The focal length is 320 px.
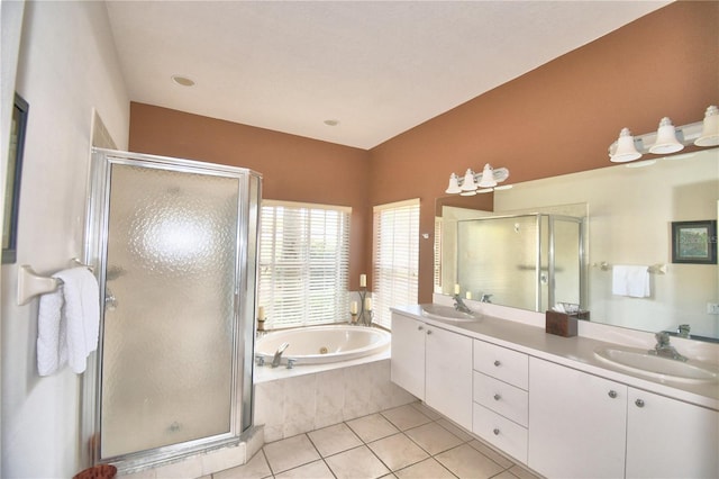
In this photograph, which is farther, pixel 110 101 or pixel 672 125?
pixel 110 101

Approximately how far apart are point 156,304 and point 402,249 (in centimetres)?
242

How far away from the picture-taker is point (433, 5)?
168cm

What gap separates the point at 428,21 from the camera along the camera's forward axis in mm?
1805

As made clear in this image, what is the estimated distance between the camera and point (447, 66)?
224 centimetres

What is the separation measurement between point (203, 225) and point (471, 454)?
94.3 inches

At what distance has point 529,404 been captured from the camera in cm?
166

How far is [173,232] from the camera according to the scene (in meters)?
1.99

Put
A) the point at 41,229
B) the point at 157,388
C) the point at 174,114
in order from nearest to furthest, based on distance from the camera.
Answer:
the point at 41,229
the point at 157,388
the point at 174,114

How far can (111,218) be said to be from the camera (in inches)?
72.2

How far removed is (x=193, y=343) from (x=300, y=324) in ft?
5.71

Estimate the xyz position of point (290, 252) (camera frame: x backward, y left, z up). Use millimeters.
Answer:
(-3707, 803, -150)

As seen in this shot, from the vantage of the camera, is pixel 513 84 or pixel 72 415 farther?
pixel 513 84

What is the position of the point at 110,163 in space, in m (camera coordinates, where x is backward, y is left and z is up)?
(-1.82, 1.42, 0.43)

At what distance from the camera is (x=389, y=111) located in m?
3.01

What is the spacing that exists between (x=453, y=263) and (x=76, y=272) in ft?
8.40

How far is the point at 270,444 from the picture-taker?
231 cm

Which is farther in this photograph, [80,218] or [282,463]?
[282,463]

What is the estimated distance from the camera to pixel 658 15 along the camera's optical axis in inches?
66.2

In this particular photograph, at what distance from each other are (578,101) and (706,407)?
5.67ft

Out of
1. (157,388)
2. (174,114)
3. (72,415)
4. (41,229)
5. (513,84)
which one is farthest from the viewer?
(174,114)

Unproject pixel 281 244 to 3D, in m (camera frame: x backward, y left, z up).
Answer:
(-3.66, 0.90, -0.06)

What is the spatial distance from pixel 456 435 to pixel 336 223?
2.52m
